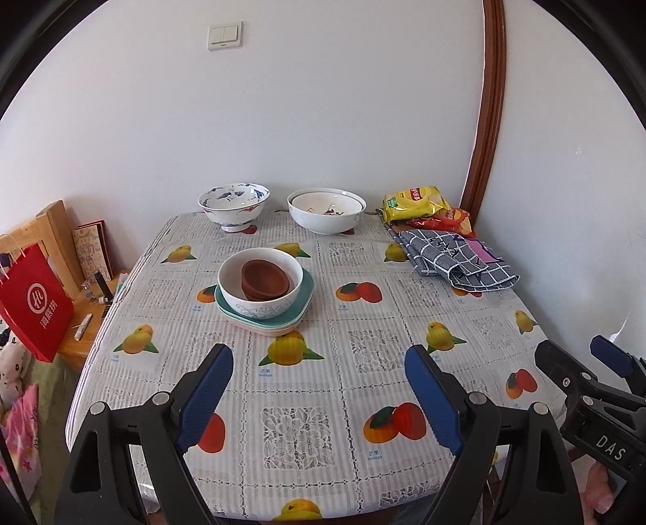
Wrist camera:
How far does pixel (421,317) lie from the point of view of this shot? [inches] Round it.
About 16 in.

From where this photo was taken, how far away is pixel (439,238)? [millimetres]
About 543 mm.

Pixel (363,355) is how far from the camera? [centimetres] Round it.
About 34 cm.

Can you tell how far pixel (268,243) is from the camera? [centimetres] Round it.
About 54 cm.

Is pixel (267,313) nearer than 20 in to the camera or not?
Yes.

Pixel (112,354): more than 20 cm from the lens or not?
Yes.

